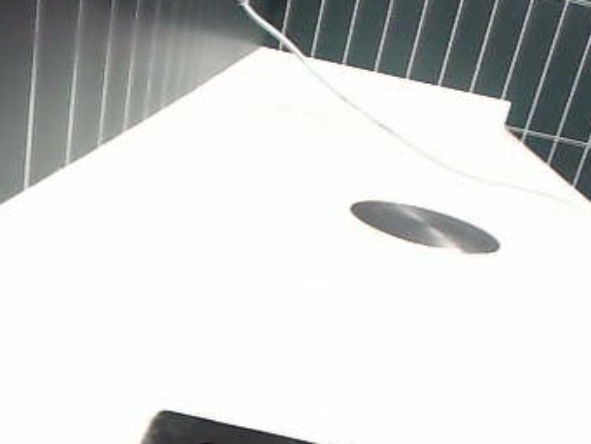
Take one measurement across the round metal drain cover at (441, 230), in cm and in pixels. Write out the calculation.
Real size ≈ 16.3 cm
Endpoints: (351, 209), (498, 244)
Size in the image = sqrt((498 - 351)^2 + (244 - 209)^2) = 151 px
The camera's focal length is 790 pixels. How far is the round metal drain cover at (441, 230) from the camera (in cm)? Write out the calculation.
Distance = focal length * real size / size in the image = 790 * 16.3 / 151 = 85.3 cm
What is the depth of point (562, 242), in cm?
92.2
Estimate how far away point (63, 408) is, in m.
0.383
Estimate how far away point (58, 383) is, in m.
0.403
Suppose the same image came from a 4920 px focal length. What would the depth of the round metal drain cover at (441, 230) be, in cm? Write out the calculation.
Distance = focal length * real size / size in the image = 4920 * 16.3 / 151 = 531.1 cm
